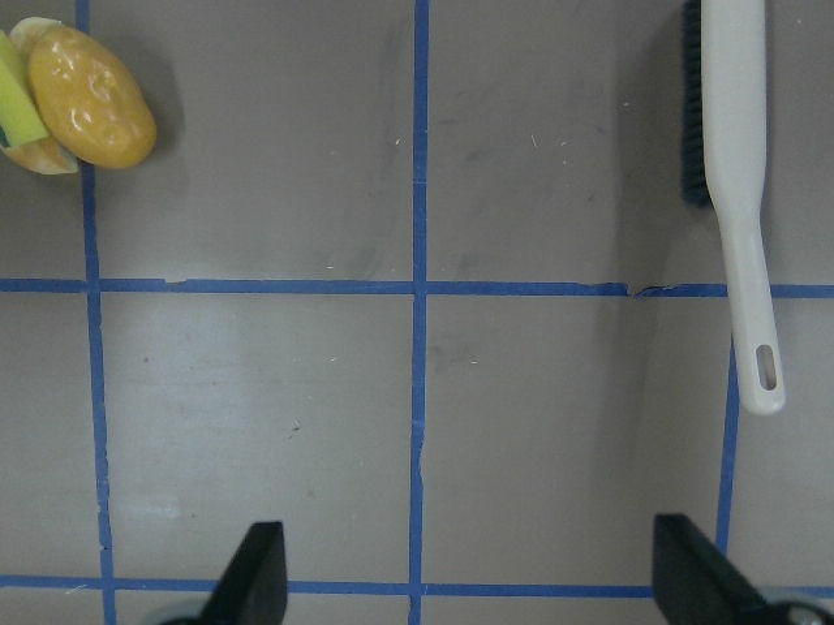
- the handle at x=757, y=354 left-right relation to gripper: Right
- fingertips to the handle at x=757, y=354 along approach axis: 219 millimeters
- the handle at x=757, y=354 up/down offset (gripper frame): 10 millimeters up
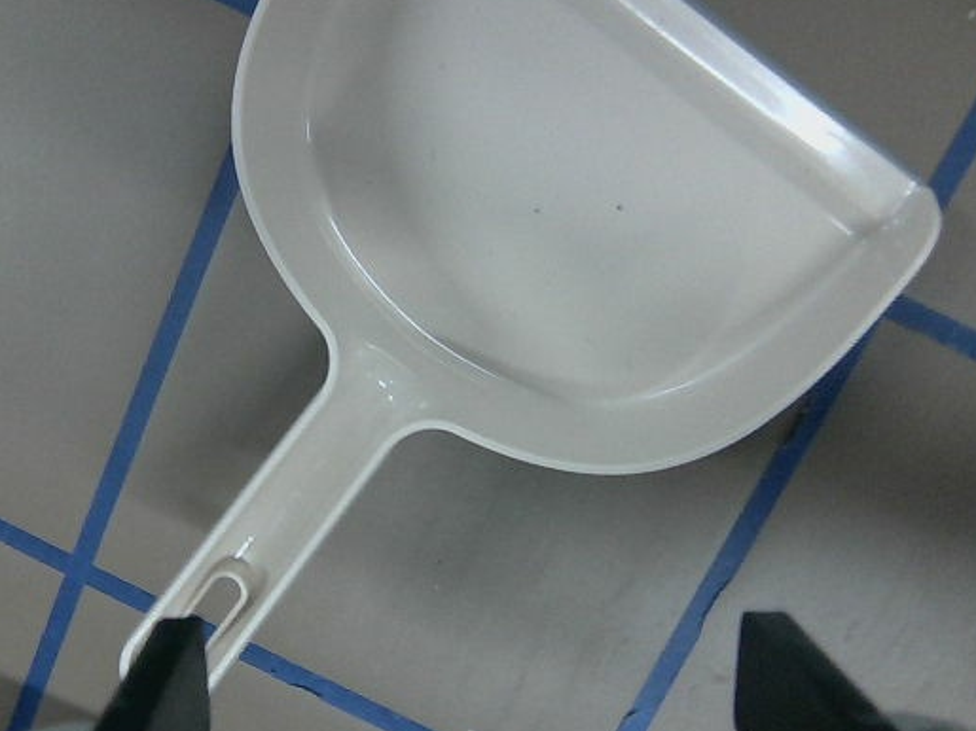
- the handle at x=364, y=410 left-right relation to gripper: Left
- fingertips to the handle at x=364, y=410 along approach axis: 164 millimeters
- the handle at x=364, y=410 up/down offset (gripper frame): 4 millimeters up
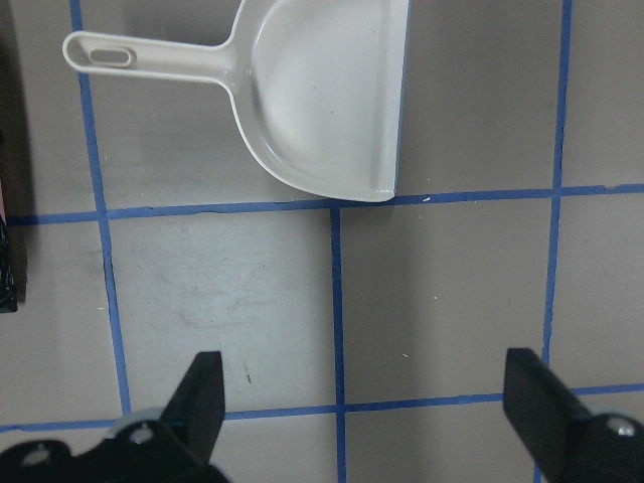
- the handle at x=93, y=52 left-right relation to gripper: Left
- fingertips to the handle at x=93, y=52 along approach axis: 245 millimeters
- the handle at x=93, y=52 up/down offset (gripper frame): 140 millimeters up
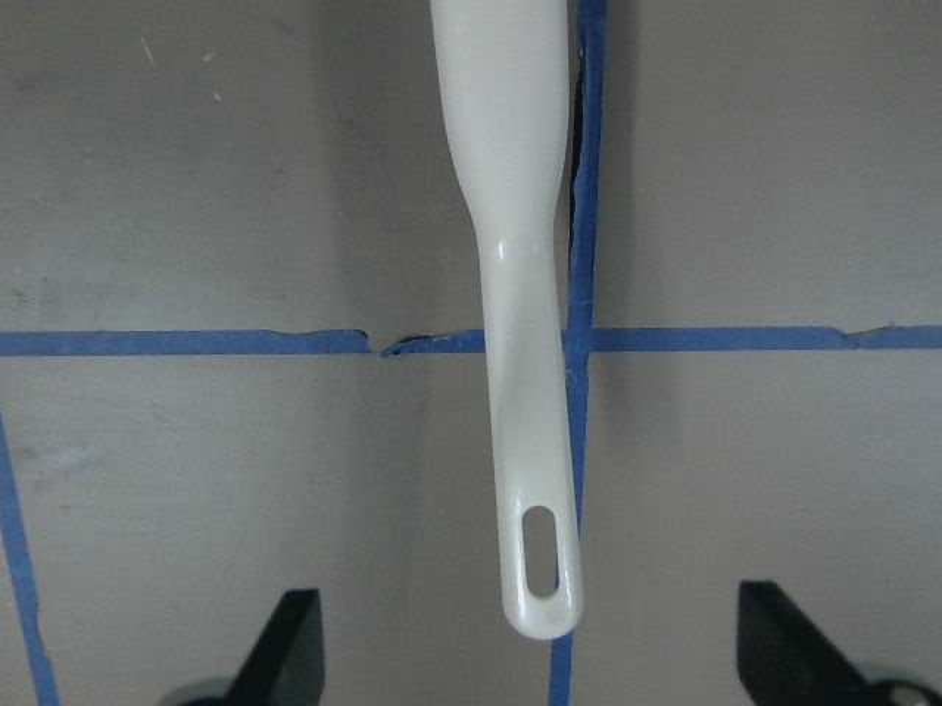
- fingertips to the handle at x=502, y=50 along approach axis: 47 millimeters
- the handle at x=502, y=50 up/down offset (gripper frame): 140 millimeters up
